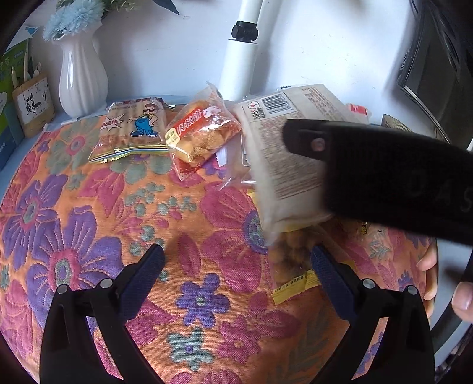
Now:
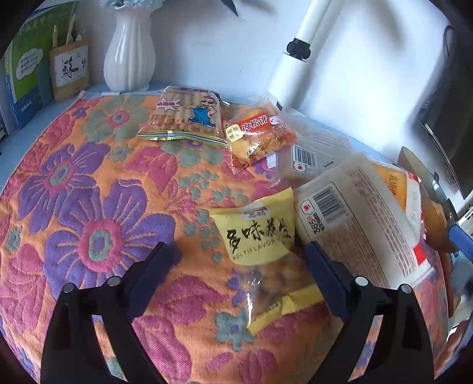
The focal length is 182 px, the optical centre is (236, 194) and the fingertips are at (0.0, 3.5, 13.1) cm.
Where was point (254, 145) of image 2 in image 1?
[195, 145]
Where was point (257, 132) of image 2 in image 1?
[192, 131]
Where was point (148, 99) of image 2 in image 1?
[101, 119]
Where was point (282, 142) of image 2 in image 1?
[225, 134]
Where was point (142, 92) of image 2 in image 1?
[97, 113]
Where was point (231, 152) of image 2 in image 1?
[177, 158]
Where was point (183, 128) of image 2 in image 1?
[128, 144]
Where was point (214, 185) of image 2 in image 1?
[159, 197]
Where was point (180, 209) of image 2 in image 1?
[126, 229]
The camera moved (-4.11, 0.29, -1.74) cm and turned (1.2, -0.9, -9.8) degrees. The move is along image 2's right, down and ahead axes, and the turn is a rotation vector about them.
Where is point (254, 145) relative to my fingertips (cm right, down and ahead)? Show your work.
Match in image 1: (195, 145)
Lens distortion: small
Corrected for the turn = (195, 145) rotated by (-1.2, 0.9, 9.8) degrees = (207, 143)
Shift in x = 207 − 254 = -47 px
Pixels from centre = 207 − 236 = -29 px
Depth = (focal length × move right − pixels from centre × move ahead) ÷ shift = (182 × (-4.11) − (-29) × (-1.74)) ÷ (-47) = (-748.02 − 50.46) ÷ (-47) = -798.48 ÷ (-47) = 17.0 cm
Right of the camera = (x − centre x) × depth ÷ focal length = (254 − 236) × 17.0 ÷ 182 = 1.7 cm
Down from the camera = (y − centre y) × depth ÷ focal length = (145 − 194) × 17.0 ÷ 182 = -4.6 cm
From the fingertips = (right, down, depth) − fingertips = (1.7, -4.6, 17.0) − (0.0, 3.5, 13.1) = (1.7, -8.1, 3.9) cm
Between the fingers? no
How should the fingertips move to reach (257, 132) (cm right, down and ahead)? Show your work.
Match in image 1: (192, 131)
Lens distortion: small
Corrected for the turn = (192, 131) rotated by (-1.2, 0.9, 9.8) degrees = (206, 129)
Shift in x = 206 − 257 = -51 px
Pixels from centre = 206 − 236 = -30 px
Depth = (focal length × move right − pixels from centre × move ahead) ÷ shift = (182 × (-4.11) − (-30) × (-1.74)) ÷ (-51) = (-748.02 − 52.2) ÷ (-51) = -800.22 ÷ (-51) = 15.7 cm
Right of the camera ≈ 1.8 cm
Down from the camera ≈ -5.6 cm
From the fingertips = (right, down, depth) − fingertips = (1.8, -5.6, 15.7) − (0.0, 3.5, 13.1) = (1.8, -9.1, 2.6) cm
Between the fingers? no
